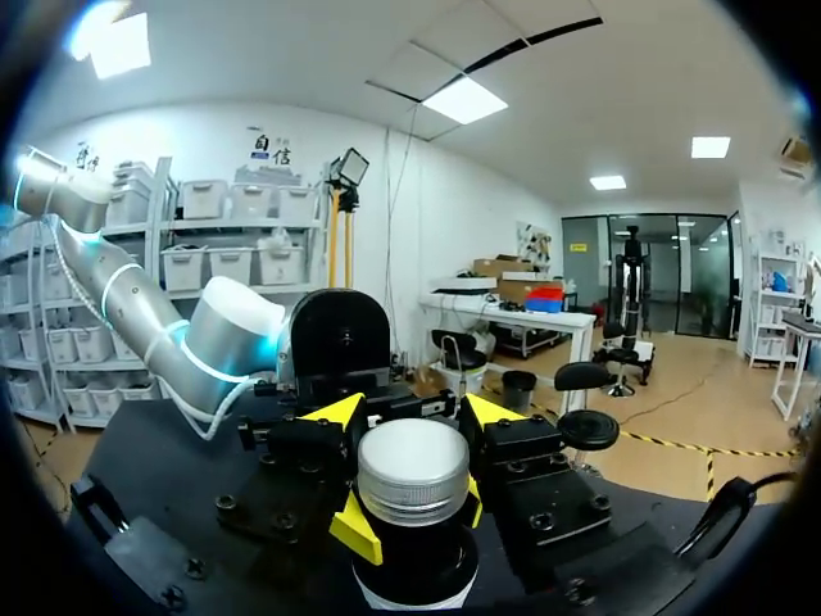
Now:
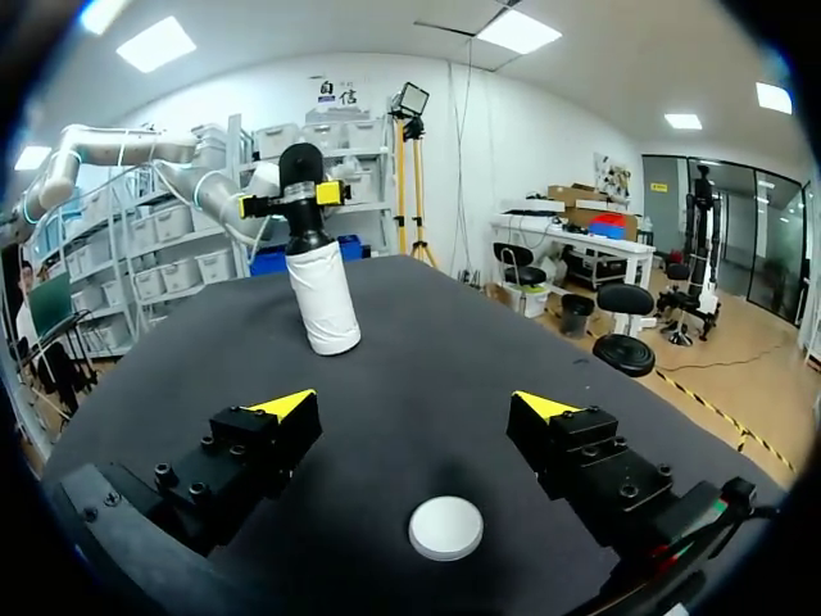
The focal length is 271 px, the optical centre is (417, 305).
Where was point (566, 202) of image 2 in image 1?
[496, 276]
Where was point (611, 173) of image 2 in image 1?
[533, 241]
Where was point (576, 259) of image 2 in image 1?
[504, 331]
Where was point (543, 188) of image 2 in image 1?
[469, 262]
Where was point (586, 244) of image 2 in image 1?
[527, 322]
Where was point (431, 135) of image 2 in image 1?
[363, 208]
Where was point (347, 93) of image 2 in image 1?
[281, 151]
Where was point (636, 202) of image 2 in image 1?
[556, 264]
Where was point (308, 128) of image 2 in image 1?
[237, 188]
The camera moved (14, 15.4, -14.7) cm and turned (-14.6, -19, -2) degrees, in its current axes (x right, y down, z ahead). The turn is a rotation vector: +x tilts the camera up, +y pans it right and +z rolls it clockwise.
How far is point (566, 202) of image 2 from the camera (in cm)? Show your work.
Same point in image 1: (496, 276)
Lens distortion: too large to triangulate
Estimated depth ≈ 254.7 cm
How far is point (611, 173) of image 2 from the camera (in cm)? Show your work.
Same point in image 1: (533, 241)
Lens distortion: too large to triangulate
Estimated depth ≈ 297.0 cm
